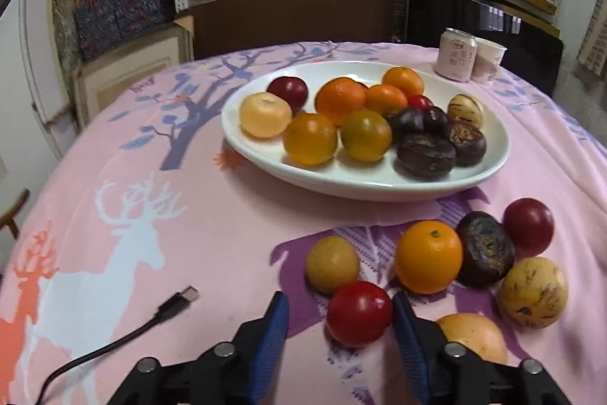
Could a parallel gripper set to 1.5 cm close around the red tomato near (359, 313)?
No.
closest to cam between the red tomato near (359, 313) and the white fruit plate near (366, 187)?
red tomato
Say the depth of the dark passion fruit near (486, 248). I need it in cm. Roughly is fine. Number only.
14
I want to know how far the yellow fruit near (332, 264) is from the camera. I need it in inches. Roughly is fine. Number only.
5
